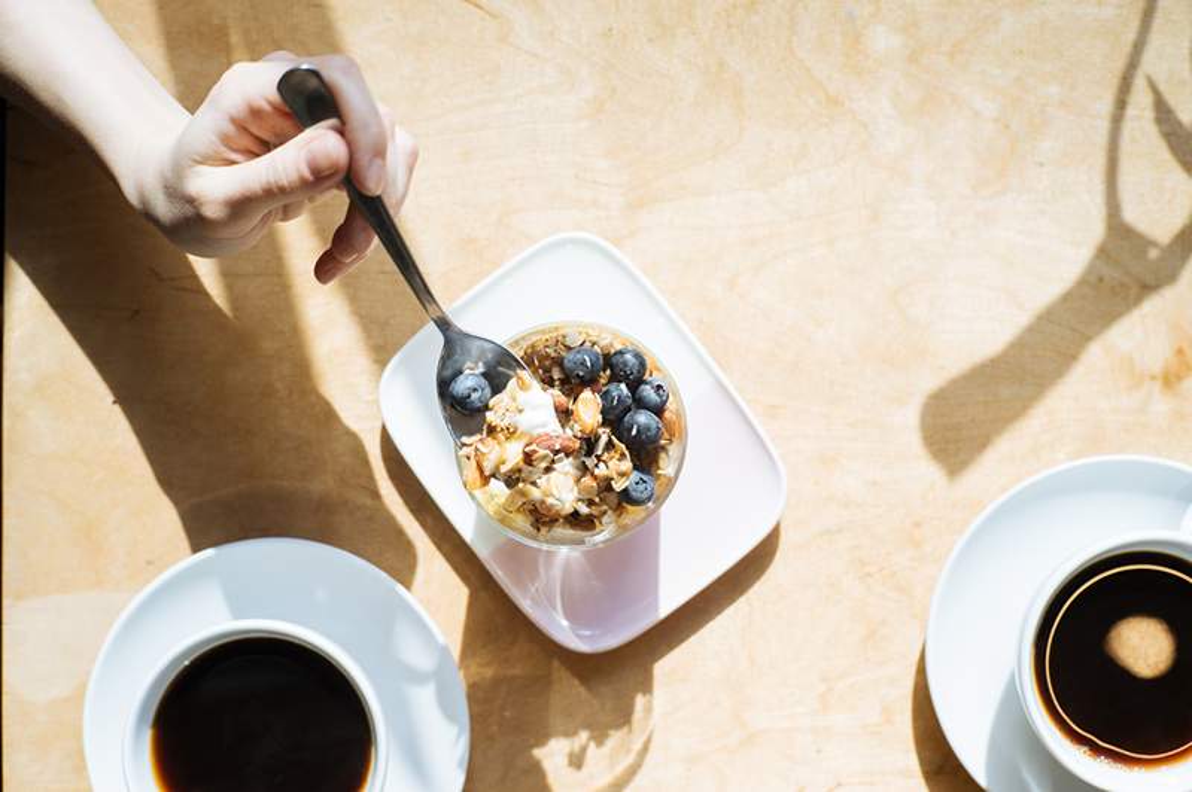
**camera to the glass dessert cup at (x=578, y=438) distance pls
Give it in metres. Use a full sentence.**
The distance between the camera and the glass dessert cup at (x=578, y=438) comes out to 0.575 m.

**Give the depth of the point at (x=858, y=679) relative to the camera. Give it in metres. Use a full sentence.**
The point at (x=858, y=679) appears at a camera distance of 0.647 m.

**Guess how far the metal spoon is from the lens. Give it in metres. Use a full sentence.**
From the viewpoint of this photo, the metal spoon is 0.562 m away.

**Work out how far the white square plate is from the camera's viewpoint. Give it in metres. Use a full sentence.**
In camera coordinates, the white square plate has a depth of 0.639 m.

